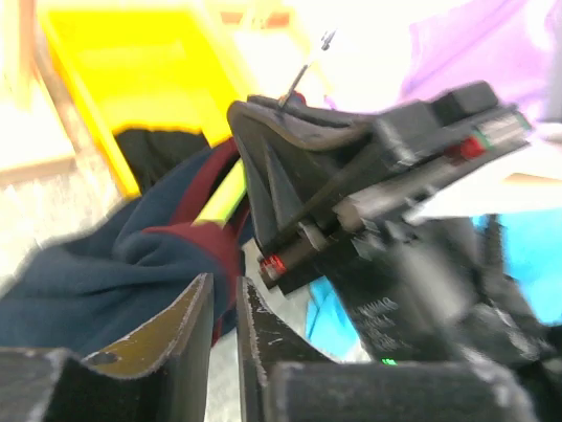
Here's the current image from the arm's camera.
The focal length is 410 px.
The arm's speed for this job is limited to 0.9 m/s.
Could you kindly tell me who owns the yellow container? I'm sorry, but I can't tell who owns it from the photo.
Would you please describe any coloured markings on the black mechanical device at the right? It has small red markings on its black parts.
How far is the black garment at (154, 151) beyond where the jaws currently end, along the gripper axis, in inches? ~13.5 inches
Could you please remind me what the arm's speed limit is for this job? The arm's speed limit for this job is 0.9 m/s.
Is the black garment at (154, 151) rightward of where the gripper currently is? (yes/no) no
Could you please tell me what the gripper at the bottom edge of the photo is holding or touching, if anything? Its fingers are right by some dark fabric, but I can't tell for certain whether they are gripping it.
